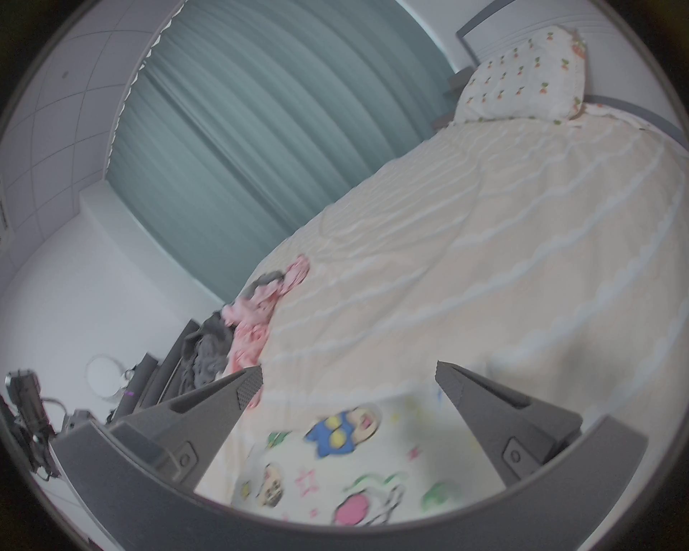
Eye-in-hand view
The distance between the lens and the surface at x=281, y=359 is 12.4 inches.
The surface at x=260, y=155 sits 46.0 inches from the camera.
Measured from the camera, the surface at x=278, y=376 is 11.3 inches away.
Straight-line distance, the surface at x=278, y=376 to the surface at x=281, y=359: 1.4 inches.
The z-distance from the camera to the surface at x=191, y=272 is 77.6 inches.
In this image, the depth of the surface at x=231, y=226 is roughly 60.9 inches.
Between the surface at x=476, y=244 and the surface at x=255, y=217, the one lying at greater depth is the surface at x=255, y=217.
